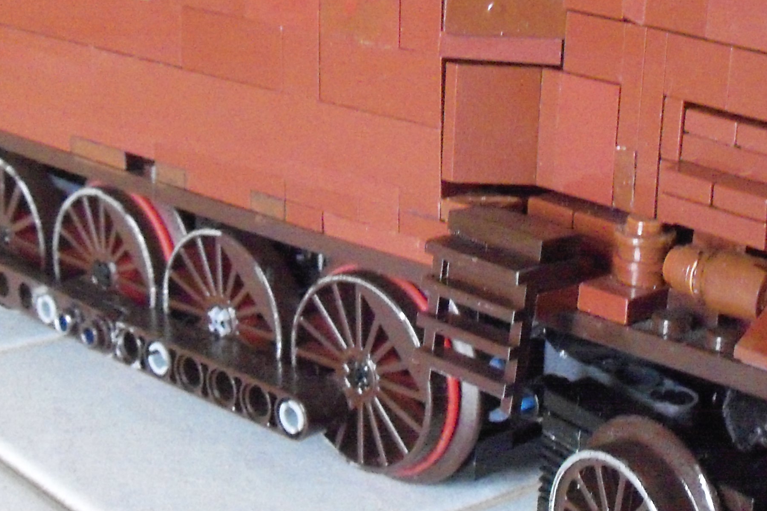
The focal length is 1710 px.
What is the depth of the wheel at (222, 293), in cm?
28.4
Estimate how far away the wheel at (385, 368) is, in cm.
25.0
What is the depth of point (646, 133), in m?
0.216
